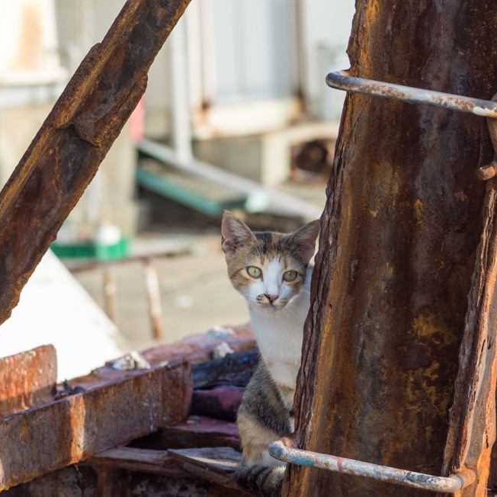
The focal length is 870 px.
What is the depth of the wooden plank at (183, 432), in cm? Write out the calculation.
Opposite edges: (126, 445), (240, 447)
Actual span ≈ 33.9 cm
Span in pixels = √((240 - 126)² + (447 - 445)²) = 114 px
Distance from the camera = focal length · actual span / span in pixels = 870 · 33.9 / 114 = 258.7 cm
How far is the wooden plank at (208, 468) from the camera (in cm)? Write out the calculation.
Opposite edges: (168, 454), (241, 457)
Actual span ≈ 19.1 cm
Span in pixels = √((241 - 168)² + (457 - 454)²) = 73 px
Distance from the camera = focal length · actual span / span in pixels = 870 · 19.1 / 73 = 227.6 cm
